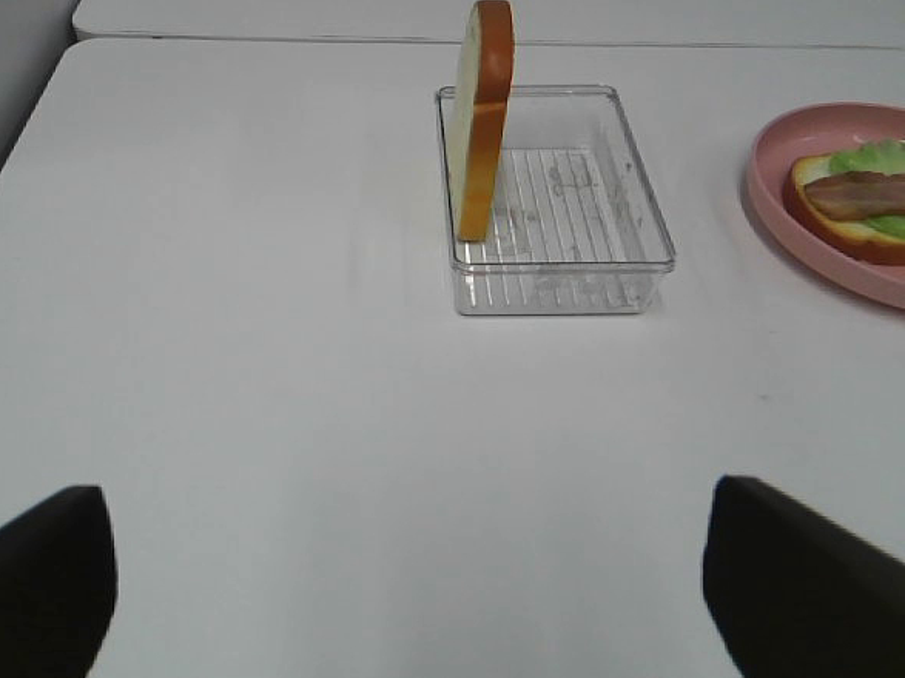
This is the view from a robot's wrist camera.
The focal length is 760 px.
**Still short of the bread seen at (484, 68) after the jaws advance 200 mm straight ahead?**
Yes

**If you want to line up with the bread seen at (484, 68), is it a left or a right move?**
Right for the bread seen at (484, 68).

